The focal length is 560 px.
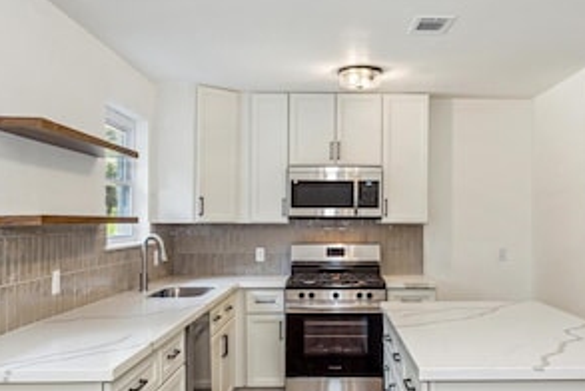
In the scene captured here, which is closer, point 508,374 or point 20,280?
point 508,374

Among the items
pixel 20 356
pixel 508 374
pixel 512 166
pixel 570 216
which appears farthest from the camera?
pixel 512 166

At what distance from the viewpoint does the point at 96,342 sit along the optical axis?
2153 mm

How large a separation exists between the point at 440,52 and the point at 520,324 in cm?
181

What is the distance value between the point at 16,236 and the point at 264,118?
244cm

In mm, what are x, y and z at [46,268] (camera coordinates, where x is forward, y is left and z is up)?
(2694, 1130, -348)

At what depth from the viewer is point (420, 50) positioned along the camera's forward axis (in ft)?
11.1

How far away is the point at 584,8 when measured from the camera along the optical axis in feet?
8.59

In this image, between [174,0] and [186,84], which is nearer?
[174,0]

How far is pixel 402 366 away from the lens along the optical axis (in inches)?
89.3

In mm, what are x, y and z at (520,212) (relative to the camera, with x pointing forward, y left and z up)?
(4659, -1994, -153)

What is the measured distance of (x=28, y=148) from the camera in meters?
2.54

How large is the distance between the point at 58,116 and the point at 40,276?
77 centimetres

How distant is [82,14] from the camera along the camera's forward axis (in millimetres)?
2910

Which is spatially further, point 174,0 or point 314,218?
point 314,218

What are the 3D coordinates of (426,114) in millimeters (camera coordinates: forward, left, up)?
(4470, -1110, 650)

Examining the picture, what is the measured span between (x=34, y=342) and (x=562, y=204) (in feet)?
11.7

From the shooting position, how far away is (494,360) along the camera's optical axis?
1.74 m

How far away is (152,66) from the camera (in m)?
3.91

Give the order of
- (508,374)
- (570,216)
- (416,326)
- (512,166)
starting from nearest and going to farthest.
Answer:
(508,374) < (416,326) < (570,216) < (512,166)

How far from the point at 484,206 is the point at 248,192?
2.02 m

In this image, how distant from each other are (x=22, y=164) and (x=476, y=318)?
2103 mm

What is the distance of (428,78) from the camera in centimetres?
404
